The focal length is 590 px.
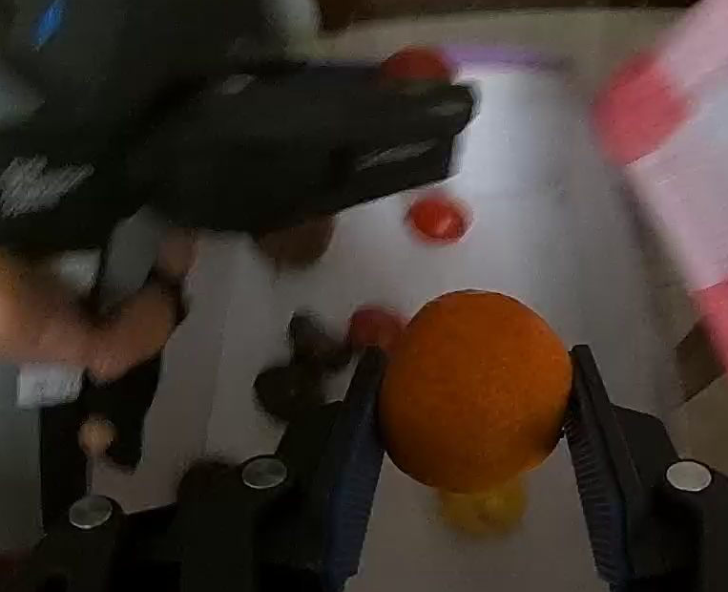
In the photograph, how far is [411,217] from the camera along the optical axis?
1.295ft

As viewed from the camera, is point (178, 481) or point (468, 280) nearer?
point (178, 481)

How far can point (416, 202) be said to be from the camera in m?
0.39

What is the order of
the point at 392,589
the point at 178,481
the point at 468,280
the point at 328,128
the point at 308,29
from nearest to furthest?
the point at 328,128, the point at 392,589, the point at 178,481, the point at 468,280, the point at 308,29

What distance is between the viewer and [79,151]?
0.09 meters

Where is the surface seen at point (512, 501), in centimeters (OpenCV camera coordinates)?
(7.2, 10.6, 28.1)

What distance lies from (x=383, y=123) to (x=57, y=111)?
0.07m

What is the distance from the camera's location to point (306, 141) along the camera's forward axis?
11.3 cm

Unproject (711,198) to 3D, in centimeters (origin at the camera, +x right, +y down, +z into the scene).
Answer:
(11.5, -3.1, 17.0)

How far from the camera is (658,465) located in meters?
0.08

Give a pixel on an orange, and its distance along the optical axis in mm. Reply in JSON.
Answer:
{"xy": [477, 393], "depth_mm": 97}

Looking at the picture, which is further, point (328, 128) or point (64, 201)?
point (328, 128)

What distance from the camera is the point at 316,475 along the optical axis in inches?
3.41

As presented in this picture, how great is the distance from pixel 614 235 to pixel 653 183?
0.09 metres

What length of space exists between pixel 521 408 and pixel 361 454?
28mm

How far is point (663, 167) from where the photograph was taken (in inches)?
7.33

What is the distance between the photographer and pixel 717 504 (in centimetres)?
6.6

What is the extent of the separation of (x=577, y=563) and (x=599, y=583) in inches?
0.65
